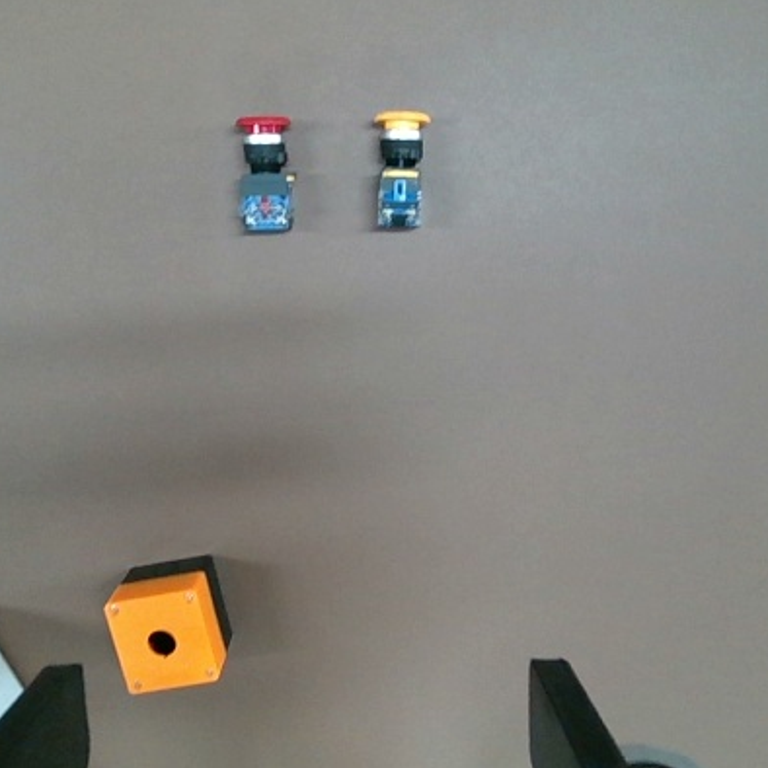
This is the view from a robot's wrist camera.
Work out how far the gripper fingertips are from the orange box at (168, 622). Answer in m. 0.436 m
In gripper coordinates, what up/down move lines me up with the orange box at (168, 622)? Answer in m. down 0.153 m
